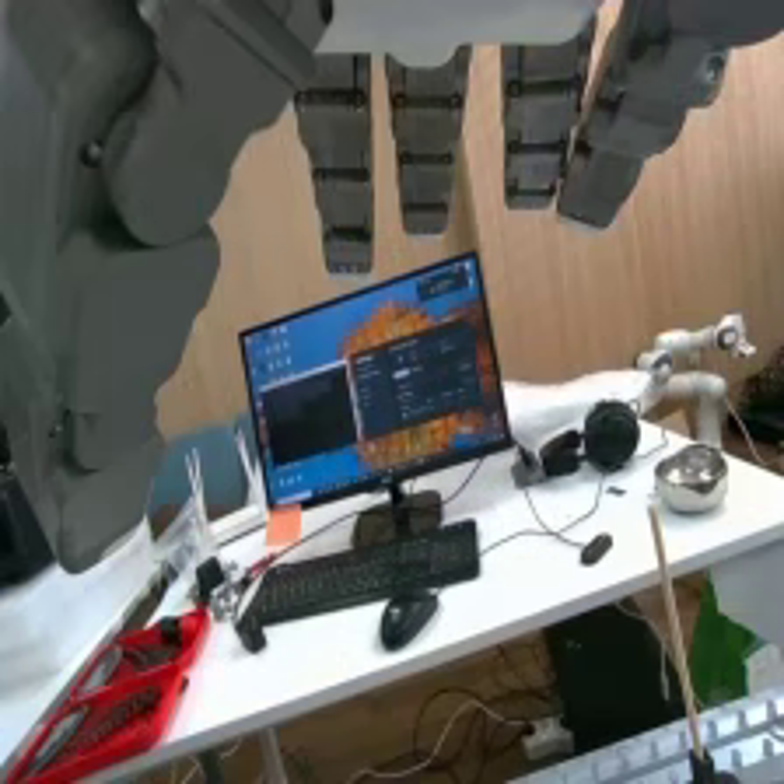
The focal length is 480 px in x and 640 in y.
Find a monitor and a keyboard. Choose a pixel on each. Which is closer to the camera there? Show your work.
Monitor: pixel (397, 379), depth ≈ 103.0 cm
Keyboard: pixel (442, 558), depth ≈ 85.4 cm
Compare the depths: 85.4 < 103.0
Answer: keyboard
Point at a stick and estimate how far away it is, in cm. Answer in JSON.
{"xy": [673, 621], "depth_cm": 30.6}
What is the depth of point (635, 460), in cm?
99.3
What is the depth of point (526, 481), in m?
1.05
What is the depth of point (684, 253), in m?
2.61
